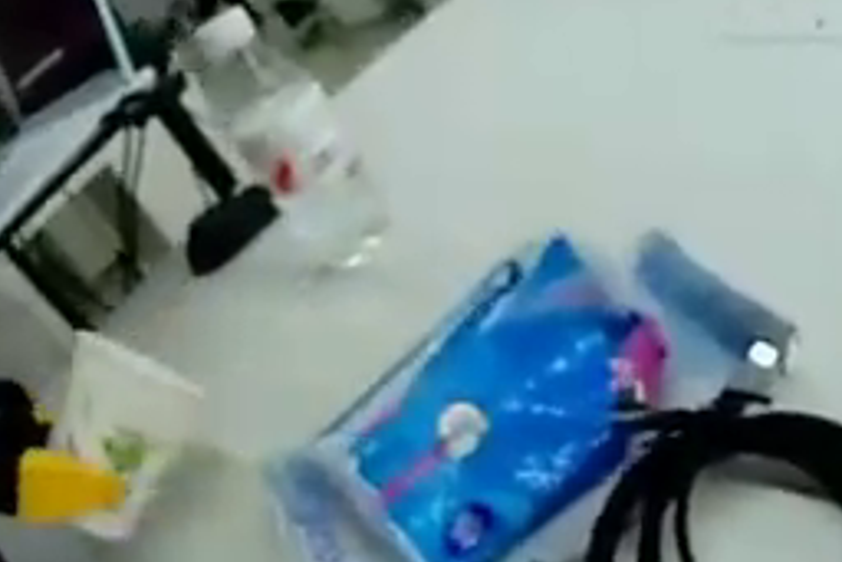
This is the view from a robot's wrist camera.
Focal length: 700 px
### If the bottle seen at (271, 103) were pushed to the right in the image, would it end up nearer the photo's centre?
yes

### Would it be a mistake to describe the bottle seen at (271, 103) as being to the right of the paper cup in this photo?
no

